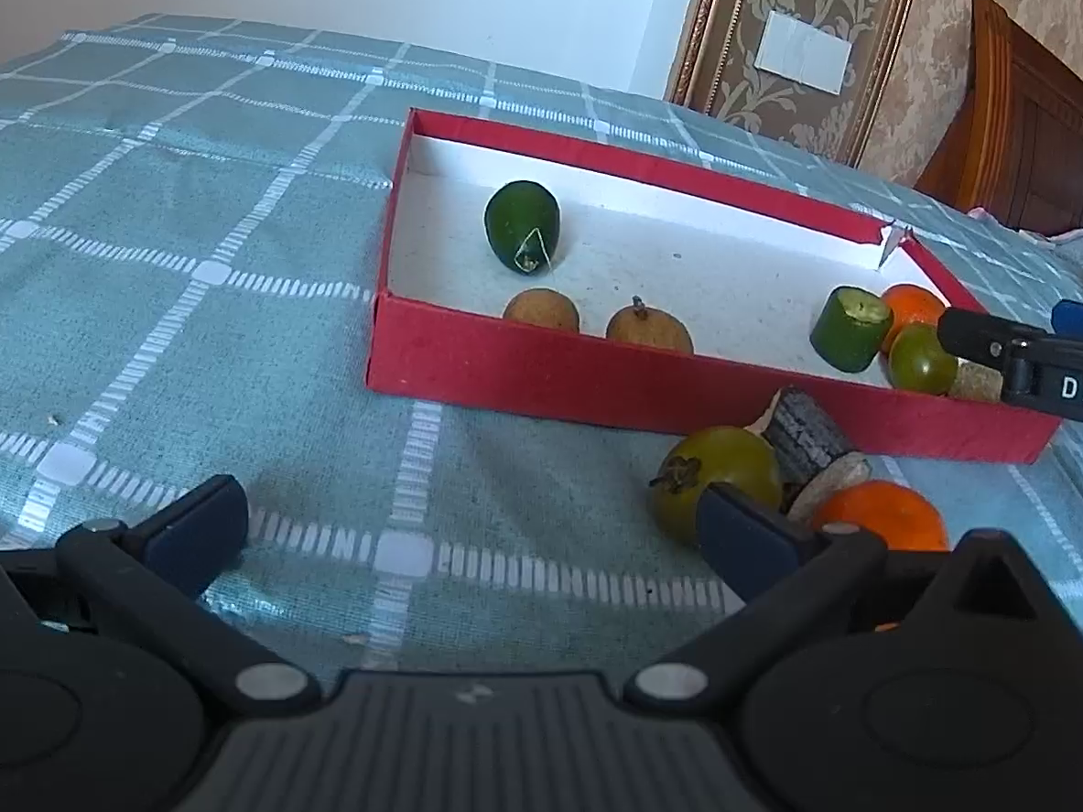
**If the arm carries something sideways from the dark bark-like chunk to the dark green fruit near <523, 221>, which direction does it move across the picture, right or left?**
left

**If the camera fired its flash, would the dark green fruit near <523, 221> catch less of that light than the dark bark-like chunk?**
yes

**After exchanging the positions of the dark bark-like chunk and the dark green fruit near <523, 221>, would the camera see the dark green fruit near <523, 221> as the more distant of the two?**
no

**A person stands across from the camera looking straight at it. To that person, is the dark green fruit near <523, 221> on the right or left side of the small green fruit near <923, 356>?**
right

